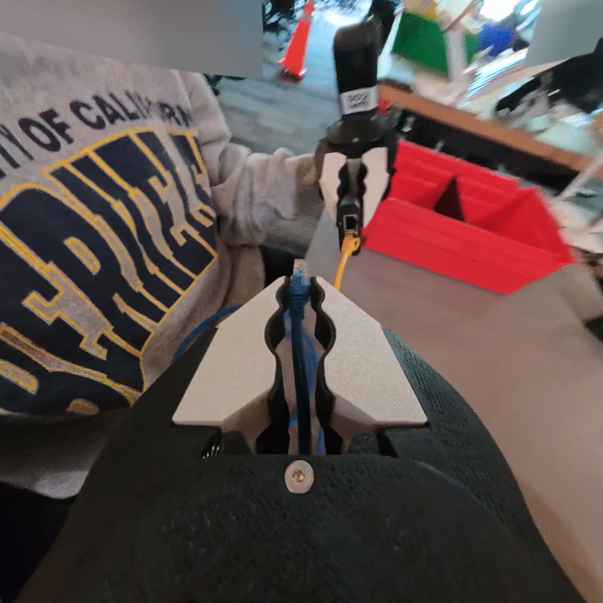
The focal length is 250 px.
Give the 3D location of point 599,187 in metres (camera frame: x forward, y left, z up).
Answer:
(2.806, -3.300, 1.263)

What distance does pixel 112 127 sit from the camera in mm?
206

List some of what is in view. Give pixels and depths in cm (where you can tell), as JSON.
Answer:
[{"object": "red bin", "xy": [473, 228], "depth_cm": 35.2}, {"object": "grey sweatshirt", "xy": [98, 228], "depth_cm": 19.1}, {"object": "blue ethernet cord", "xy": [298, 326]}, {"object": "yellow plug", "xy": [350, 243], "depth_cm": 25.4}, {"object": "table", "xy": [457, 359], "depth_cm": 34.8}, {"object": "switch", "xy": [349, 209], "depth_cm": 24.4}]

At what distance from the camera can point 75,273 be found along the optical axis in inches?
7.09

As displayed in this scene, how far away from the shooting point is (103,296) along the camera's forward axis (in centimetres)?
20.1

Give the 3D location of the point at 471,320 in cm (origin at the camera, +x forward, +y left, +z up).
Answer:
(39.5, -26.6, -3.0)

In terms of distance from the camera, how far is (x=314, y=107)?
2.537 metres

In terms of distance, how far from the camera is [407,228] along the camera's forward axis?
1.250 feet

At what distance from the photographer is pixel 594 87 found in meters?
1.813

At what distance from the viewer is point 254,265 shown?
411 mm

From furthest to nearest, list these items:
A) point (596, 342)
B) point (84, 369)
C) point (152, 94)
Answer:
point (596, 342)
point (152, 94)
point (84, 369)

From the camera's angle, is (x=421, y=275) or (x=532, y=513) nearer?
(x=532, y=513)

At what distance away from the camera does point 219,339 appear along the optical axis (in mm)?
90

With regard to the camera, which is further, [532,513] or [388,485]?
[532,513]

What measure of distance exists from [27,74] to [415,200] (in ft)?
1.882

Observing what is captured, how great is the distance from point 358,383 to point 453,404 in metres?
0.025

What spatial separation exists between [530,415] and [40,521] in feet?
1.594

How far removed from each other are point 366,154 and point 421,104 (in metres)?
0.557
